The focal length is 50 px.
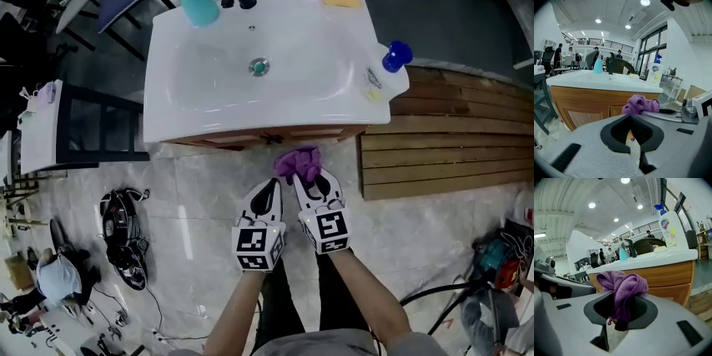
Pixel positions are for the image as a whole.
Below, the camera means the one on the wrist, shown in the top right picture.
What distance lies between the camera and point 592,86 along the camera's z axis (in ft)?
0.573

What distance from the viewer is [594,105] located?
0.667 feet

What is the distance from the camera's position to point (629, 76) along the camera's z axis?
0.518m

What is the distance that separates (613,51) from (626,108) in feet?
20.303

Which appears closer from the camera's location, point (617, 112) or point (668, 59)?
point (617, 112)

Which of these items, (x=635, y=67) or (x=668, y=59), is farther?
(x=635, y=67)

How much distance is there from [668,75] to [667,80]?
0.398m

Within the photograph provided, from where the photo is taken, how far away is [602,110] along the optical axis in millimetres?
221

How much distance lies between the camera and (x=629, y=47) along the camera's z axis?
494.5cm

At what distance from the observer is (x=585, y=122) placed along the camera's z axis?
0.234 m

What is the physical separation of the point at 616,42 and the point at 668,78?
5970 mm

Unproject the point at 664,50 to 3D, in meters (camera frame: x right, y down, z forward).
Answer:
(2.438, -2.314, 2.123)

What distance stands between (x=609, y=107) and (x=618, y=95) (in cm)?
6.9

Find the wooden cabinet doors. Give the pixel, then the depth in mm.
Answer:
(589, 113), 220 mm

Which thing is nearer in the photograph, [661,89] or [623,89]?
[623,89]

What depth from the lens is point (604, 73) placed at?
0.490m

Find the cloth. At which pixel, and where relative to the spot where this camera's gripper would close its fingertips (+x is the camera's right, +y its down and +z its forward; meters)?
(641, 104), offset (0.023, -0.014, 0.012)

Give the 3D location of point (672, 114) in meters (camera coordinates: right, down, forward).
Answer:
(0.103, 0.056, 0.076)

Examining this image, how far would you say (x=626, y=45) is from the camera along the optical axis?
4.793 meters
